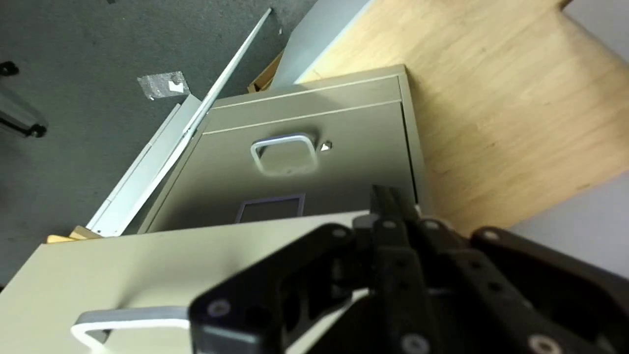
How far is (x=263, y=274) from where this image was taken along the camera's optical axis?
98 mm

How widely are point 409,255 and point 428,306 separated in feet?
0.07

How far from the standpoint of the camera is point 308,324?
111 millimetres

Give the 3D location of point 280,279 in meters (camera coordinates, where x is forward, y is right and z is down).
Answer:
(0.096, -0.010, 0.027)

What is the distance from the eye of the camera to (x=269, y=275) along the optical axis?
0.10 m

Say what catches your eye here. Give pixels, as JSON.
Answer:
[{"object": "top drawer", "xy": [206, 256]}]

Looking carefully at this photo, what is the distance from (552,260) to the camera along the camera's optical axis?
4.21 inches

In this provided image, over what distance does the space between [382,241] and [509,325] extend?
0.152 feet

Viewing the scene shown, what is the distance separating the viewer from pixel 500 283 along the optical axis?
0.296 ft

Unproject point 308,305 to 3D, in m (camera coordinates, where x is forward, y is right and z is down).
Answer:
(0.113, -0.003, 0.040)

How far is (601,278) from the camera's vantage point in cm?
10.0

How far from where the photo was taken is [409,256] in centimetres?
10.1

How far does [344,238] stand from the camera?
117 millimetres
